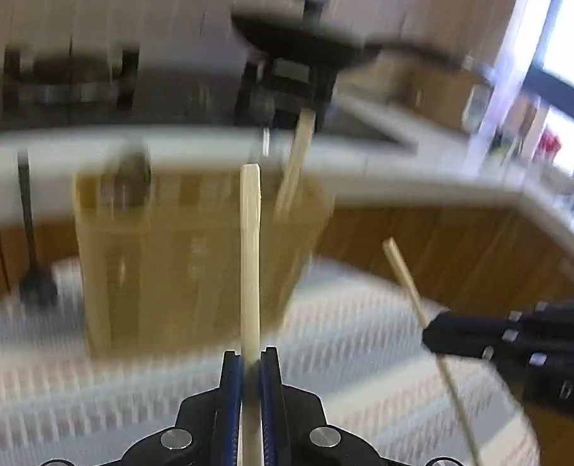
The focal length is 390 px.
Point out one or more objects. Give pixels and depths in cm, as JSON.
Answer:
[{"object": "pale chopstick", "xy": [250, 260], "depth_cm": 14.5}]

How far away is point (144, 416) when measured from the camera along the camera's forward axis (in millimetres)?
251

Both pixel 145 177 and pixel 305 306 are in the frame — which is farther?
pixel 305 306

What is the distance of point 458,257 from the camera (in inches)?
35.56

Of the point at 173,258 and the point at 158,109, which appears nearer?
the point at 173,258

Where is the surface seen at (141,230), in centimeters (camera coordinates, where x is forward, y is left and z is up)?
(21.7, 8.5, 0.2)

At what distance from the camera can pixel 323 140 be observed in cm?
55.3

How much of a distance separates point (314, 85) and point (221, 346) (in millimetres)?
535

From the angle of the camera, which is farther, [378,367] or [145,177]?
[378,367]

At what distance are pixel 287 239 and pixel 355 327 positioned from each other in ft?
0.532

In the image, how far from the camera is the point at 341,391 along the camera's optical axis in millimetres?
324

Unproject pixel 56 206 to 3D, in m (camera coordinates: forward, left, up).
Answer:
(0.310, 0.209, 0.028)

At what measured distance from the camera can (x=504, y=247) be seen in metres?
0.918

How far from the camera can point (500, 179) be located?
799mm

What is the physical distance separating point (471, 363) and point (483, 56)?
1.240 meters

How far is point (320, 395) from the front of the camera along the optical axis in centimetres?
31.4

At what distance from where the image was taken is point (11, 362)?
242 millimetres

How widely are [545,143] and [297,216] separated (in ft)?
4.647
